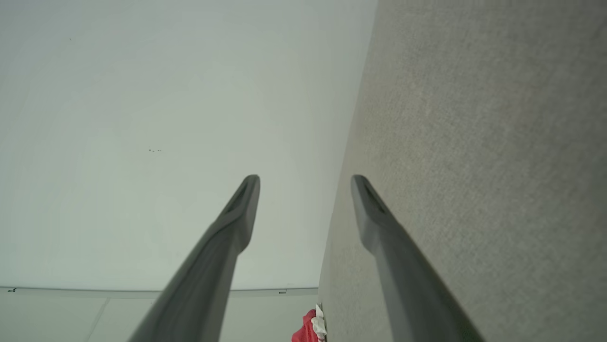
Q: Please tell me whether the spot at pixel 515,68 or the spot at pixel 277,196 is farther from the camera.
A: spot at pixel 277,196
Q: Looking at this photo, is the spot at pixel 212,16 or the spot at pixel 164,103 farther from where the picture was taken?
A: spot at pixel 164,103
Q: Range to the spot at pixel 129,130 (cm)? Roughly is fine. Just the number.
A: 63
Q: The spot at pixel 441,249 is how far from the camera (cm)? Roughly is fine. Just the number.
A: 17
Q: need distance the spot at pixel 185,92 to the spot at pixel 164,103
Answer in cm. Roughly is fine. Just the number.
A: 7
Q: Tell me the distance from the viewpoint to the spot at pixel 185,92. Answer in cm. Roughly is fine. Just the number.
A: 58
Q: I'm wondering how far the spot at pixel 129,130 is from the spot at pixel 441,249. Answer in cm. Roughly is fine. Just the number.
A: 76
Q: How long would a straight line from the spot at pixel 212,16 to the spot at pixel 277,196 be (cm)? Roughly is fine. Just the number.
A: 53
